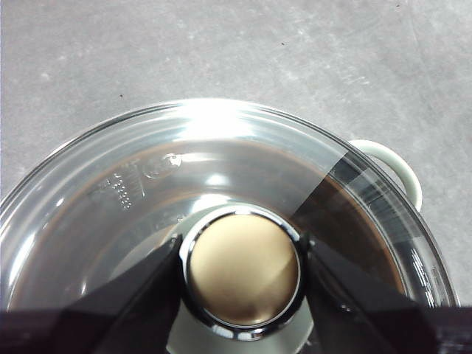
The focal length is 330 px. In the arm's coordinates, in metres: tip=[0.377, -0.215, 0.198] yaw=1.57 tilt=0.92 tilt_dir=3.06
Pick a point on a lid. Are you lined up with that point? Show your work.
Lid: pixel (108, 195)
Spot straight below the gripper: (241, 245)
Gap right in the image ≈ -0.073 m
Gap up in the image ≈ 0.050 m
Image right, in the arm's axes = (cos(yaw), sin(yaw)) = (cos(1.57), sin(1.57)) = (0.001, 1.000)
Image up, in the arm's axes = (-sin(yaw), cos(yaw)) = (-1.000, 0.001)
Move = gap right × image right + gap up × image up = -0.073 × (0.001, 1.000) + 0.050 × (-1.000, 0.001) = (-0.050, -0.073) m
New position = tip + move = (0.377, -0.215) + (-0.050, -0.073) = (0.327, -0.288) m
Length of the move = √((-0.050)² + (-0.073)²) = 0.088 m
Lined up (within 0.02 m)? 0.088 ≥ 0.02, so no
